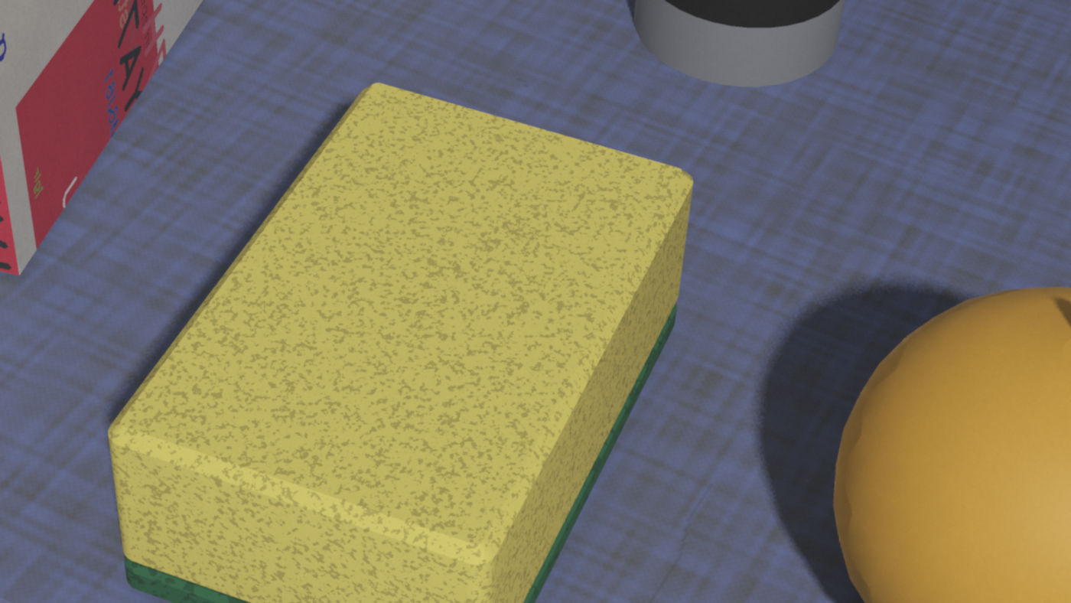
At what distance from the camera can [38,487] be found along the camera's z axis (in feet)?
1.162

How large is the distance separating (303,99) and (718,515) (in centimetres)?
13.3

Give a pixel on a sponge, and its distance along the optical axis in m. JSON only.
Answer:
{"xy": [405, 368], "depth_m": 0.327}

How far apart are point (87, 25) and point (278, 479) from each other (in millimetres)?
124

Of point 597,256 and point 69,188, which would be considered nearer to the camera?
point 597,256

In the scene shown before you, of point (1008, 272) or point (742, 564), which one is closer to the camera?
point (742, 564)

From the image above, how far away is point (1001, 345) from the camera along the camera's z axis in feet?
1.005

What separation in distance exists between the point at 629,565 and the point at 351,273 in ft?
0.215

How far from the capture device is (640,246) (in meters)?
0.350

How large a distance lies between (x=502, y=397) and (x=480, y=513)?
0.023 metres

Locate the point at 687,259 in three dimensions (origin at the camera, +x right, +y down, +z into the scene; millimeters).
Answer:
(29, -8, 403)

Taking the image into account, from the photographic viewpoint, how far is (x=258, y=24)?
0.451 meters

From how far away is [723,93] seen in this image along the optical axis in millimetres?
441

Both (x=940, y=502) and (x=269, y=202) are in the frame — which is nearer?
(x=940, y=502)

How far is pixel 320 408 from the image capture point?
12.61 inches

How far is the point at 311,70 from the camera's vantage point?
0.440m

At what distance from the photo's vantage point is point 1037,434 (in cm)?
29.6

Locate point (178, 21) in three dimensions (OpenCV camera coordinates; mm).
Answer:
(-74, -58, 443)
